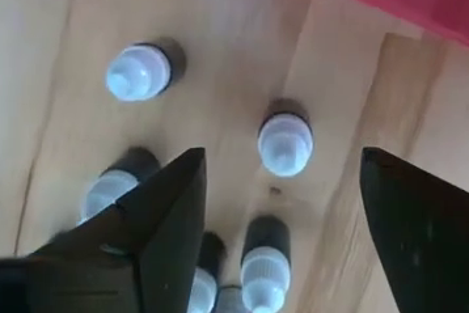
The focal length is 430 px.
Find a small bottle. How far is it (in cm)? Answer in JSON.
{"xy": [267, 269], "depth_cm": 14.7}
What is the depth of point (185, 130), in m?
0.174
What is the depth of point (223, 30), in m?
0.164
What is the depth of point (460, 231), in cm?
6.7
